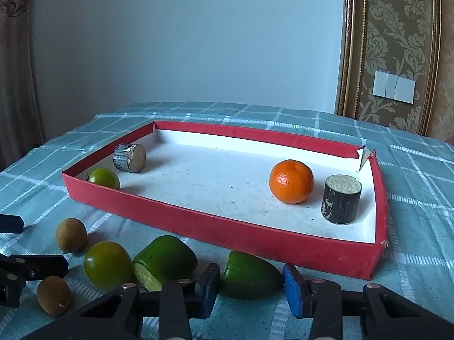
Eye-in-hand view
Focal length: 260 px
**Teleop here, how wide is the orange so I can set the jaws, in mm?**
The real width of the orange is roughly 42 mm.

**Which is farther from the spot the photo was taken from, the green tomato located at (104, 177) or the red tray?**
Measured from the camera, the farther of the green tomato located at (104, 177) and the red tray is the red tray.

